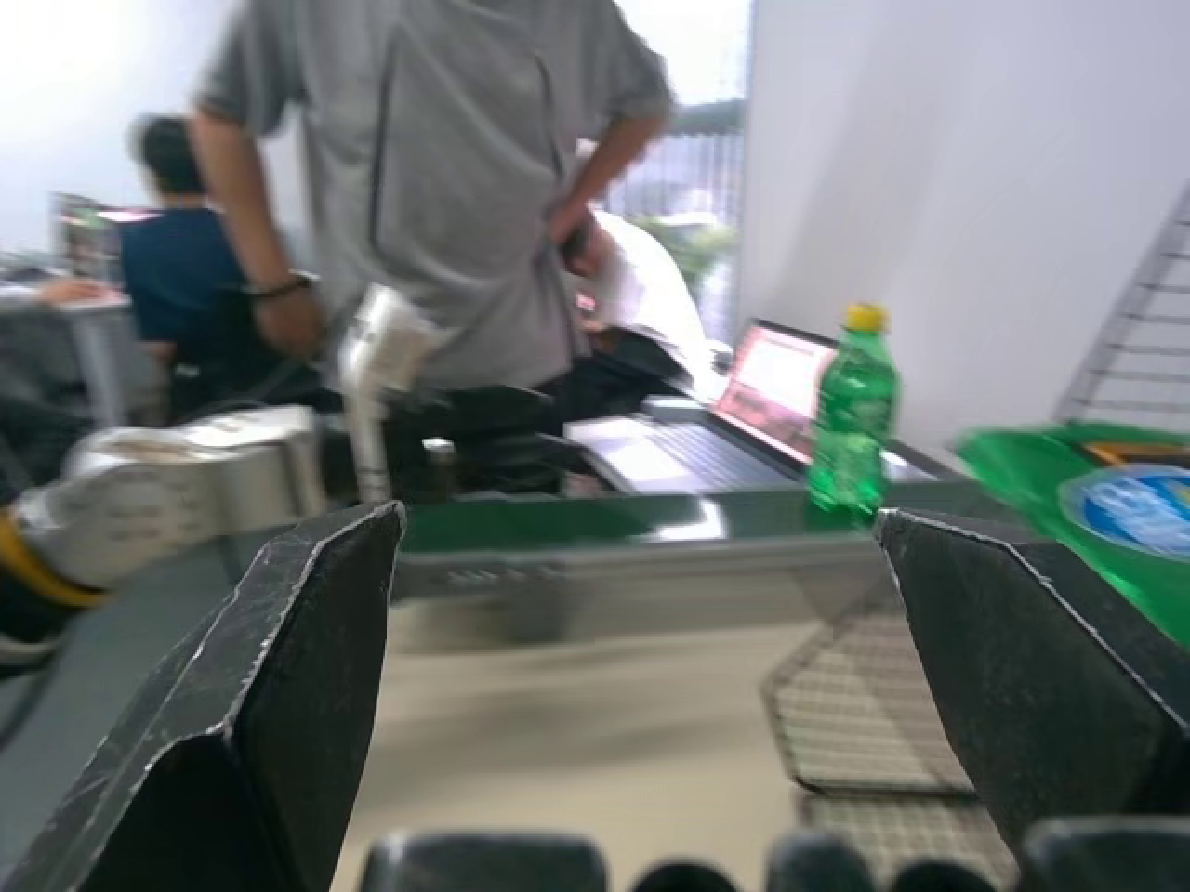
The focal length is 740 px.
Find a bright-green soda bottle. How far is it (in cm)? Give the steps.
Location: (861, 381)
Opposite edges: (844, 509), (870, 305)
Size in pixels = sqrt((870 - 844)^2 + (509 - 305)^2) = 206 px
Physical size ≈ 14.3 cm
Distance = focal length * physical size / size in pixels = 740 * 14.3 / 206 = 51.4 cm
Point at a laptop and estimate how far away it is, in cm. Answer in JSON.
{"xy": [750, 441], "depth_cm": 127.3}
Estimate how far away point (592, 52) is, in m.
0.957
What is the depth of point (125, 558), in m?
0.334
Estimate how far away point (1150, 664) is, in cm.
6.2
